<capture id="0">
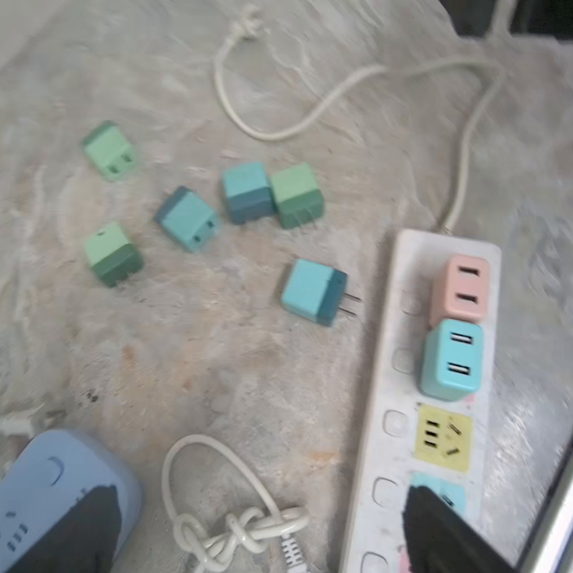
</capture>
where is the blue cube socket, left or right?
Left.
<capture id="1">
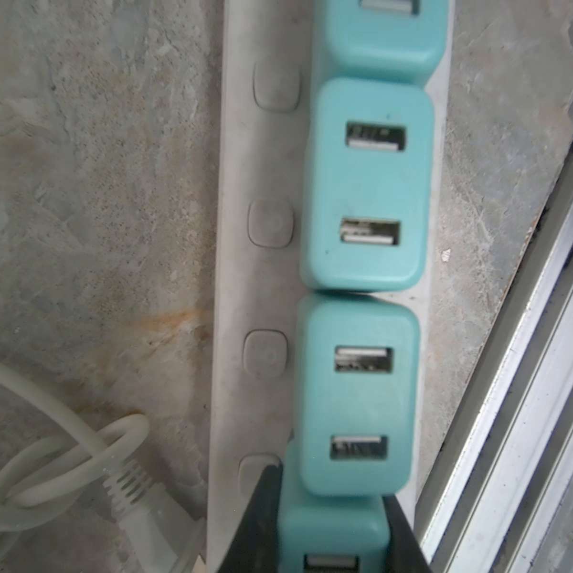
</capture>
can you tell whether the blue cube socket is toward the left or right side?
Right.
